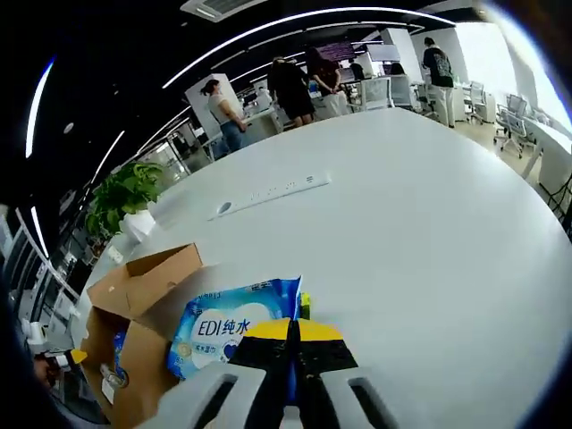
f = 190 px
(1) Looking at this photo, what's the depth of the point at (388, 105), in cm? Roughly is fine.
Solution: 175 cm
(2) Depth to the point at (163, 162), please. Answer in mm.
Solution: 4494 mm
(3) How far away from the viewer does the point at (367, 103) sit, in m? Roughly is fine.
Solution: 1.74 m
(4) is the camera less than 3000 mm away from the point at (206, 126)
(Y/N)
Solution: N
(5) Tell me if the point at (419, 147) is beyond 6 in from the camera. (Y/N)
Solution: Y
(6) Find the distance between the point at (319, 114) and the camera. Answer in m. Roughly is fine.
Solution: 2.43 m
